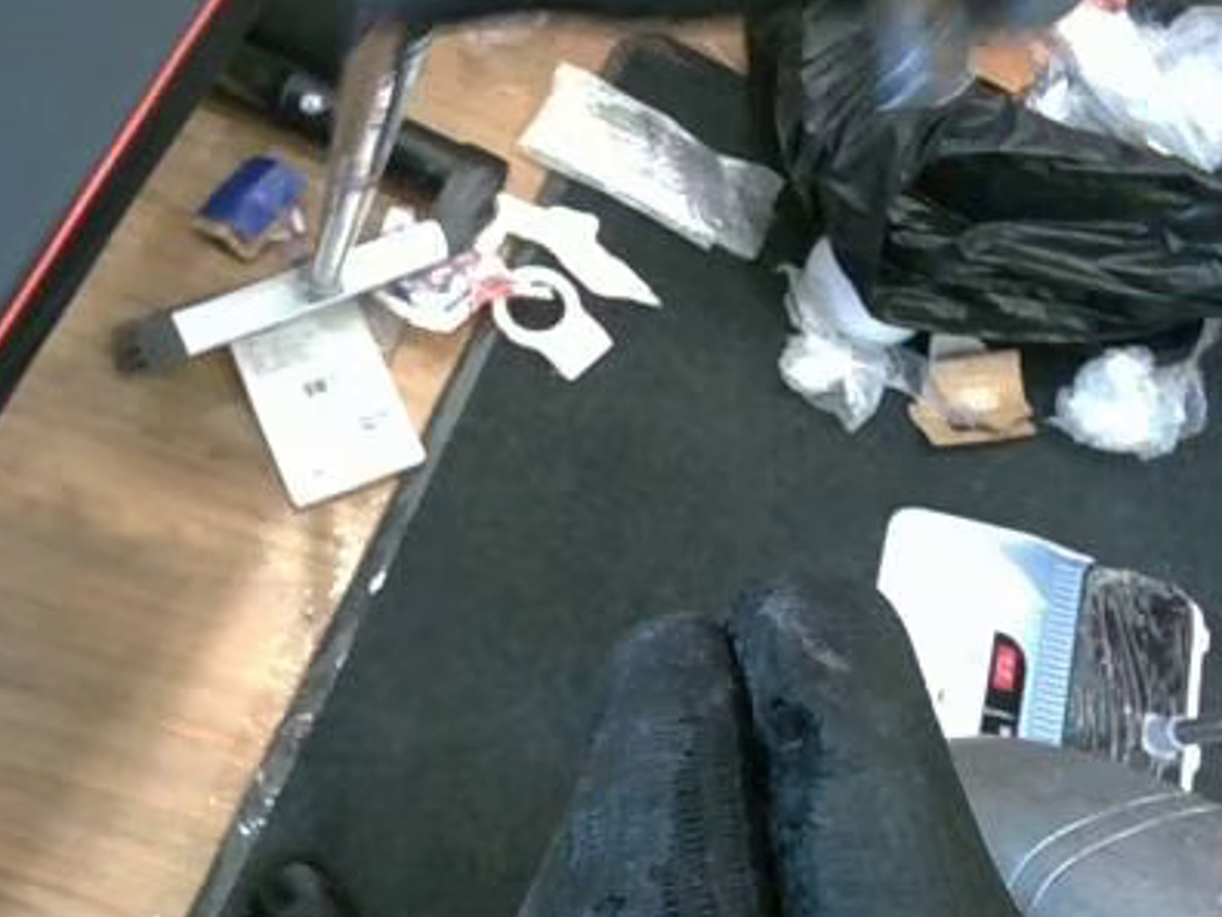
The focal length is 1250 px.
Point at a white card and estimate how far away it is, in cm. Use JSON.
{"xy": [328, 409], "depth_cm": 85.4}
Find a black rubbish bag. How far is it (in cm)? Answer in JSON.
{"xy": [995, 223], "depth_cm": 90.1}
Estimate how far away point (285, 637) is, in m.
0.811
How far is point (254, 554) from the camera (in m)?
0.820
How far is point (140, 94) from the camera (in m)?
0.415
